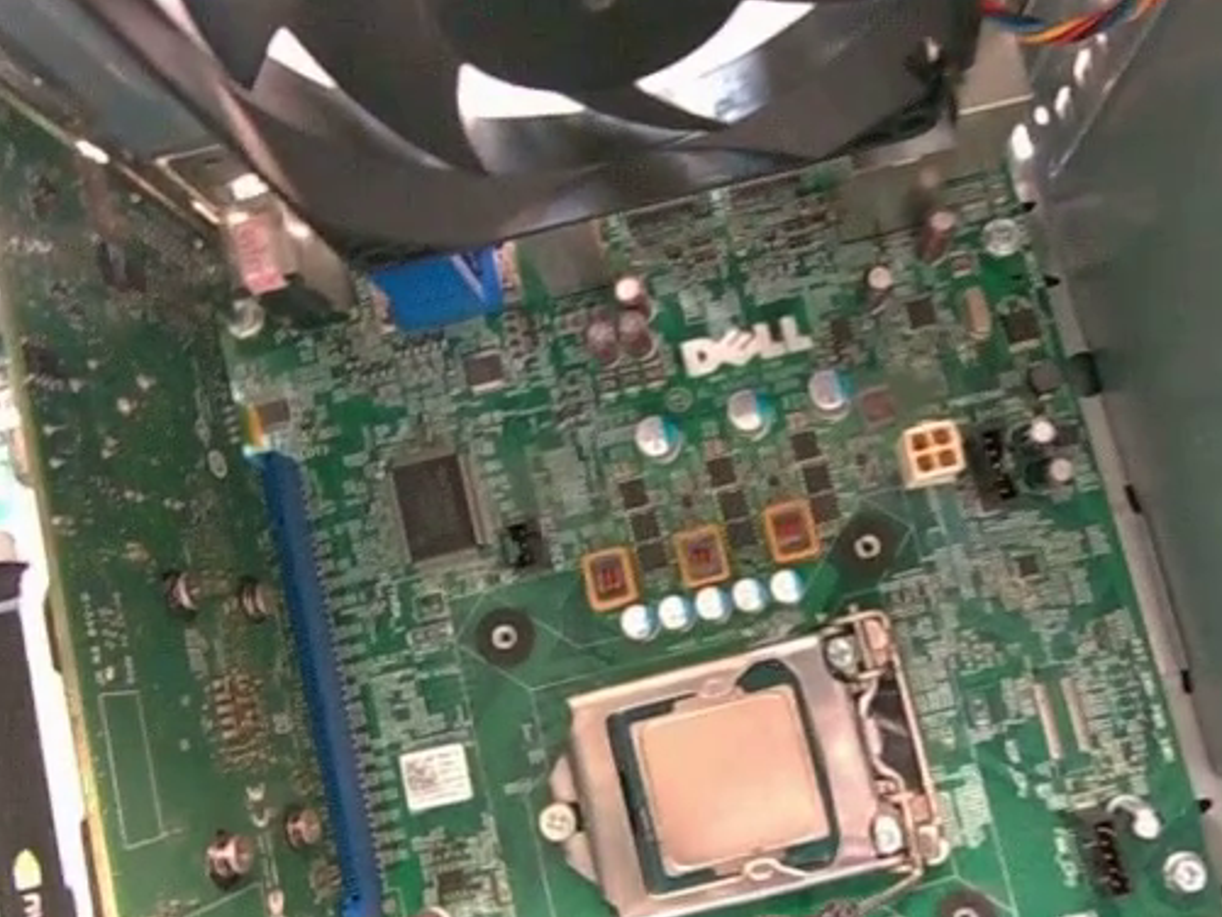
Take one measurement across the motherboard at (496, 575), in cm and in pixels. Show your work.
Physical span: about 17.9 cm
Edge pixels: (56, 619), (1109, 514)
Apparent span = sqrt((1109 - 56)^2 + (619 - 514)^2) = 1058 px
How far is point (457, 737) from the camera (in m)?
0.193
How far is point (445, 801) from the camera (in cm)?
19.1
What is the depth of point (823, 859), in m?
0.185
